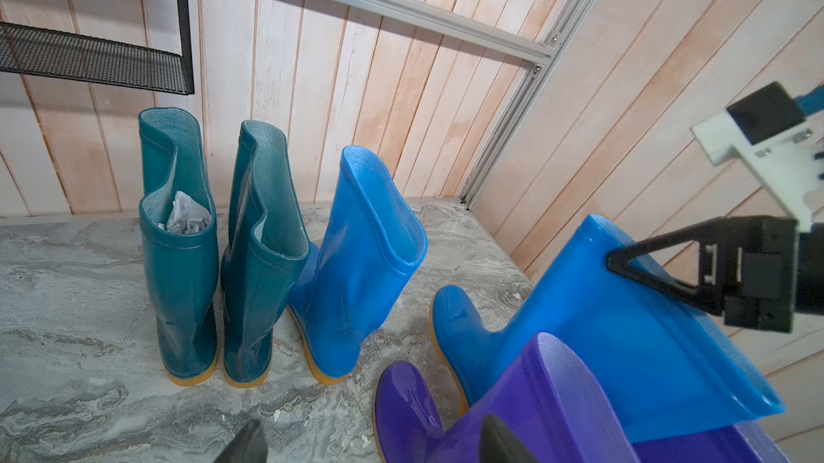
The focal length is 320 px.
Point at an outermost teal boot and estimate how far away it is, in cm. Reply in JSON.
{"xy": [179, 258], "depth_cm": 22.5}
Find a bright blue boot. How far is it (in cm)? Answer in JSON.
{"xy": [681, 382], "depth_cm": 25.1}
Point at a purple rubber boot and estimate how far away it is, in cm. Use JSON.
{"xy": [547, 398], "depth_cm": 21.5}
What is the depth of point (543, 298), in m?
0.342
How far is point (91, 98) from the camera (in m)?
0.436
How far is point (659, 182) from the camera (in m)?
0.614
